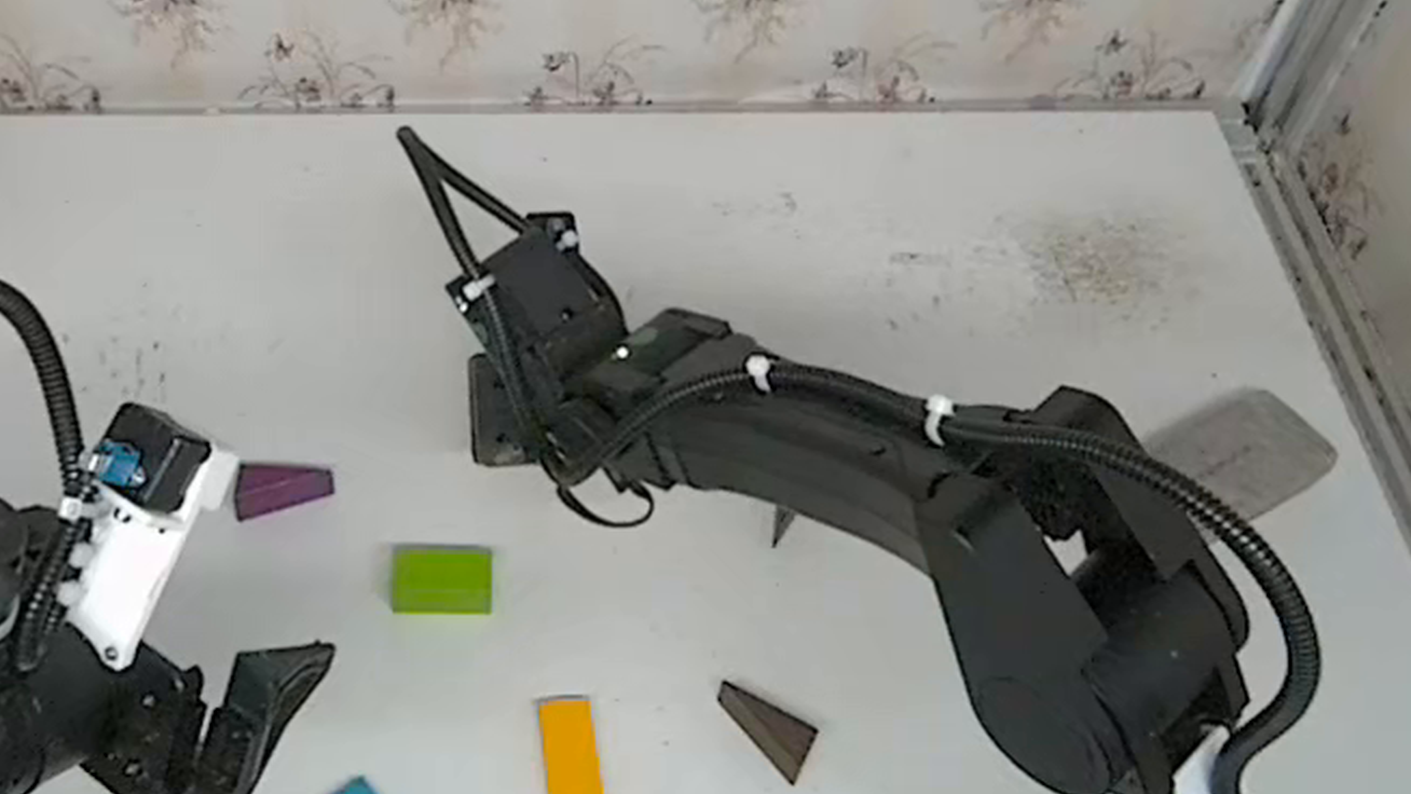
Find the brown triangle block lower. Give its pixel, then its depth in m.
(786, 741), 0.882 m
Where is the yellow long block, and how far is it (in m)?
(564, 726), 0.907 m
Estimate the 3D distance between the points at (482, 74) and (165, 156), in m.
0.256
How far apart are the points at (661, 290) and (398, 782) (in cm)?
39.3
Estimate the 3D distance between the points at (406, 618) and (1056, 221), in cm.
56.9
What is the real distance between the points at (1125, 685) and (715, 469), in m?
0.197
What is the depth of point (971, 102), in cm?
126.5
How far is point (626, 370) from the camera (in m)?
0.749
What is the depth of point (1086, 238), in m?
1.156
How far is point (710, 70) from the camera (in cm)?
124.1
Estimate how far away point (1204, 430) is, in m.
1.020
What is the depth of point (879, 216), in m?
1.164
